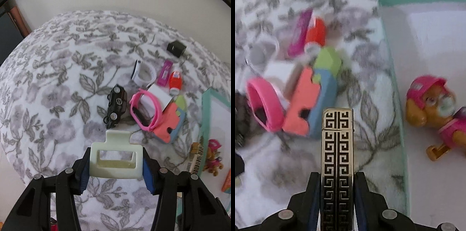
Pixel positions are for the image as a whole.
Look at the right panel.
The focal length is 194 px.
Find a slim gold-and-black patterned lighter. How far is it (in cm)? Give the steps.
Location: (337, 163)
Edge pixels: (321, 170), (353, 170)
Apparent size = 353 - 321 = 32 px
Real size ~ 2.0 cm
Depth = focal length * real size / apparent size = 194 * 2.0 / 32 = 12.1 cm
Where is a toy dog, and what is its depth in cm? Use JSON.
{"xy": [451, 119], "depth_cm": 12.7}
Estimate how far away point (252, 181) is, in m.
0.20
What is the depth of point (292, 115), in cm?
18.7
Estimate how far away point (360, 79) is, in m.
0.20
